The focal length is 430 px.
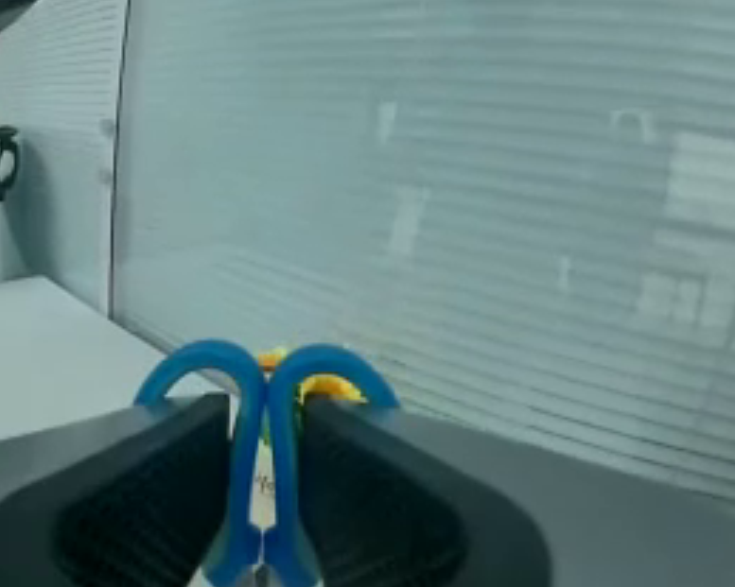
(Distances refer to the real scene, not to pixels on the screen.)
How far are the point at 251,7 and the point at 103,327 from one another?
61.4 cm

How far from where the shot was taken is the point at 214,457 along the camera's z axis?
0.104 meters

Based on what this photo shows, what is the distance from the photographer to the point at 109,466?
6.9 cm

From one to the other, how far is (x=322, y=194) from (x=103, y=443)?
483 millimetres

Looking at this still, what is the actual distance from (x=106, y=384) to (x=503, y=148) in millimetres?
607

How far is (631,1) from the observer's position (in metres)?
0.338

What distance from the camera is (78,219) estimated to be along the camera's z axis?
29.61 inches

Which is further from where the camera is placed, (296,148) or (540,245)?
(296,148)

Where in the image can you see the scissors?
[253, 503]

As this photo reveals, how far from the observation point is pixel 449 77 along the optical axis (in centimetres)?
43.2

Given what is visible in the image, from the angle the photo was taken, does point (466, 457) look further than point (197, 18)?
No

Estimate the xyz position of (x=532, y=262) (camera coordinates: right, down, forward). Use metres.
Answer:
(0.172, -0.028, 0.456)

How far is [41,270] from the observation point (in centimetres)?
87.2

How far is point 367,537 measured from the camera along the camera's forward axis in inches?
3.58

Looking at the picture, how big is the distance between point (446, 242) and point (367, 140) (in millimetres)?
150

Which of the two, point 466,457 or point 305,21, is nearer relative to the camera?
point 466,457

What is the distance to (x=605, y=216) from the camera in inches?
16.26

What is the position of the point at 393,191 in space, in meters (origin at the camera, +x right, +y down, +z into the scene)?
(0.032, -0.116, 0.495)
